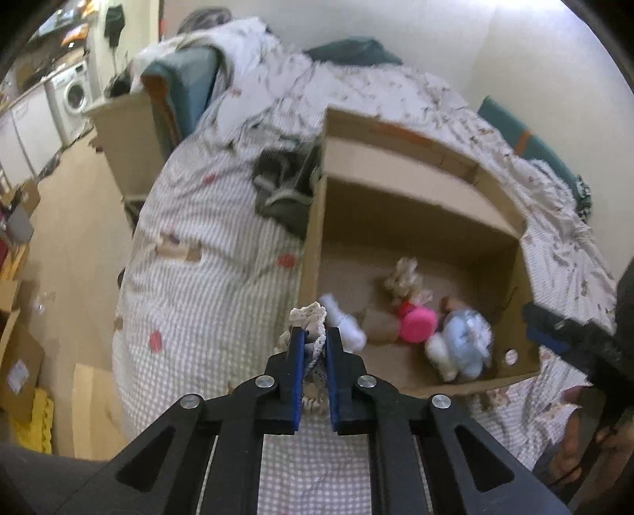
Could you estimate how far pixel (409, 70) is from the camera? approximately 975 mm
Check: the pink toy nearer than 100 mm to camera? no
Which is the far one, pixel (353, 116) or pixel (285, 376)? pixel (353, 116)
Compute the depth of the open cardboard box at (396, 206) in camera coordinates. approximately 236 mm
